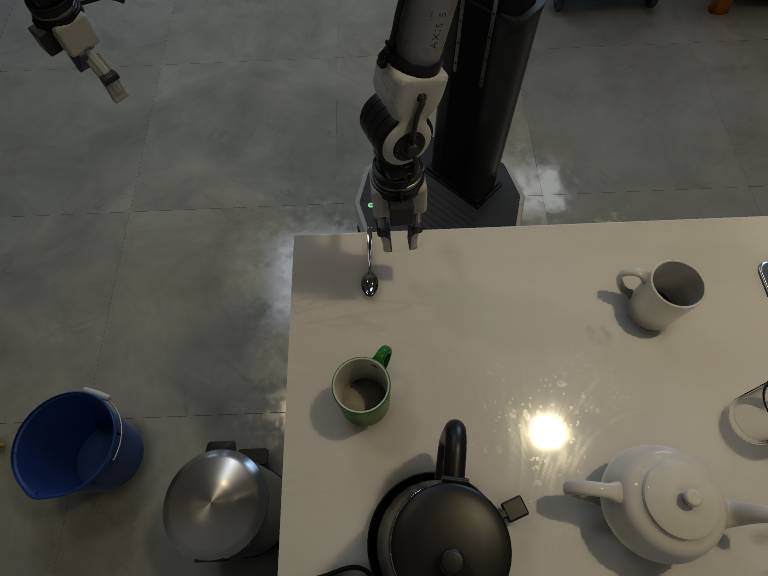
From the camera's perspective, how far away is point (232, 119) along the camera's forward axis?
225.1 centimetres

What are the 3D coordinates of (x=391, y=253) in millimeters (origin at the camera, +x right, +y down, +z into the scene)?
(13, -60, 903)

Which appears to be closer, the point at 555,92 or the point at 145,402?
the point at 145,402

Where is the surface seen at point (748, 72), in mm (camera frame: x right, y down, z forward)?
(1610, -952, 2307)

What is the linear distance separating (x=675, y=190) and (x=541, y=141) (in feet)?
1.806

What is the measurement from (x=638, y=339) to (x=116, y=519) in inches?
60.73

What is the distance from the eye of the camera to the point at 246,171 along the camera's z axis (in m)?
2.127

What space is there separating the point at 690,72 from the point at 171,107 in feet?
7.531

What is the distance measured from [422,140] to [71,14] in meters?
0.569

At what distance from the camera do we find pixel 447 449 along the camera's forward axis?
22.16 inches

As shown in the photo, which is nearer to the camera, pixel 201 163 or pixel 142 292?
pixel 142 292

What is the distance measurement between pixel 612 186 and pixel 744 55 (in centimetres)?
101.6

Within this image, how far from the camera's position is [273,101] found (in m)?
2.292

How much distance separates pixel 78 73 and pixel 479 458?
256.2 centimetres

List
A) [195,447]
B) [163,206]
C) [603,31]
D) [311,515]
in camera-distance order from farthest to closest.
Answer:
1. [603,31]
2. [163,206]
3. [195,447]
4. [311,515]

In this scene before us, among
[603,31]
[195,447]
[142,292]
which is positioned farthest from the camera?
[603,31]

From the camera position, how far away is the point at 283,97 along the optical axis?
2.301 metres

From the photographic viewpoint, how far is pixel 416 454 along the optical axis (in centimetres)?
75.7

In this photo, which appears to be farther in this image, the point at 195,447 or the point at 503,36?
the point at 195,447

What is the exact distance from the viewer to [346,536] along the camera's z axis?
71.2 cm

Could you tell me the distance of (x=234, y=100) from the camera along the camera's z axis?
2.299 metres

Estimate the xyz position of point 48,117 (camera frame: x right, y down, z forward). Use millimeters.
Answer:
(-1464, -744, 2279)

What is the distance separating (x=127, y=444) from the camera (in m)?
1.516
